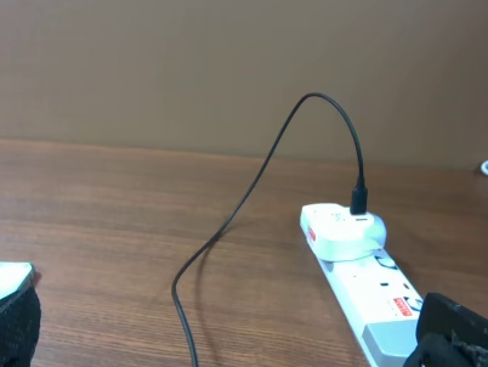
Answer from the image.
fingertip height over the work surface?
~7.3 inches.

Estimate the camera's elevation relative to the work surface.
~10.1 inches.

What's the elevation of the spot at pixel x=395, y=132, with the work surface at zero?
~2.1 inches.

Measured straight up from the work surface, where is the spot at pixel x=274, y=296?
~0.0 inches.

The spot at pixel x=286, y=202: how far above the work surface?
~0.0 inches.

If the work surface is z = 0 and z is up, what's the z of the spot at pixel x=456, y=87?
~5.0 inches.

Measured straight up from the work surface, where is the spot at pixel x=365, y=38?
~7.4 inches.

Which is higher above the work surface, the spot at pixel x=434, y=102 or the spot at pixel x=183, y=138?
The spot at pixel x=434, y=102.

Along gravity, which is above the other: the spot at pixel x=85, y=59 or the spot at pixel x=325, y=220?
The spot at pixel x=85, y=59.

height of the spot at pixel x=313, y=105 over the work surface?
~3.5 inches.

